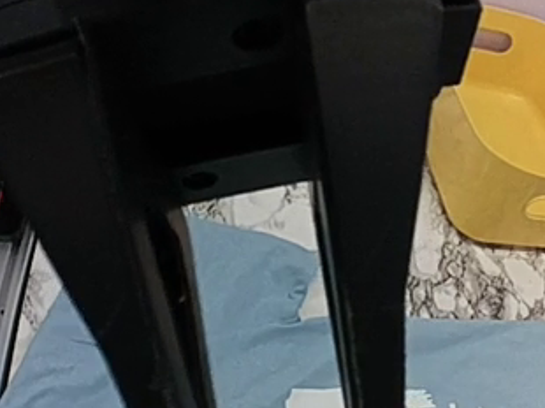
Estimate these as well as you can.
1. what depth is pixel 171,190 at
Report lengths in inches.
4.9 in
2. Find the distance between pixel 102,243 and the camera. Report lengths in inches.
3.1 in
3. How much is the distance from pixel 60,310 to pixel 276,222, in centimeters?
21.2 cm
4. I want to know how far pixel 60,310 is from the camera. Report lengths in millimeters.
452 mm
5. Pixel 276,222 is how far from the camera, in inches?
22.0 in
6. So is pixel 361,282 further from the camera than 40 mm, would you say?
Yep
